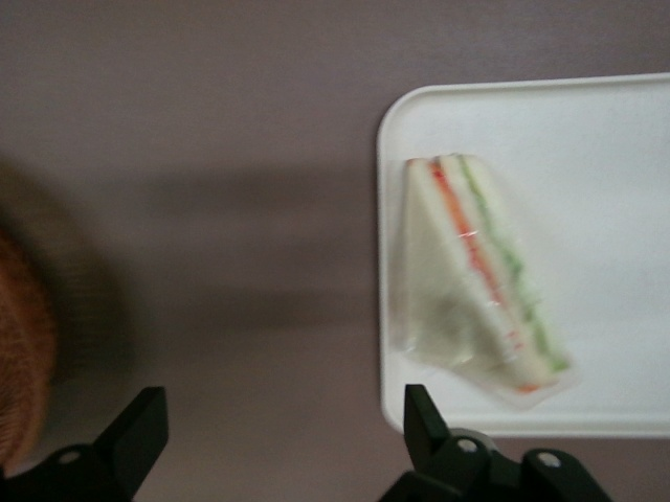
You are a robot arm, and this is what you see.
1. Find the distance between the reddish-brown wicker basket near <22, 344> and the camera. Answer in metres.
0.272
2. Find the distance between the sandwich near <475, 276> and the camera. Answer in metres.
0.275
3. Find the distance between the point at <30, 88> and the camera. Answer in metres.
0.277
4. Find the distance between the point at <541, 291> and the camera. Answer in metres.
0.297
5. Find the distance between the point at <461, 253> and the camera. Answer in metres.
0.272
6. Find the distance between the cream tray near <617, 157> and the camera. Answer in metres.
0.265
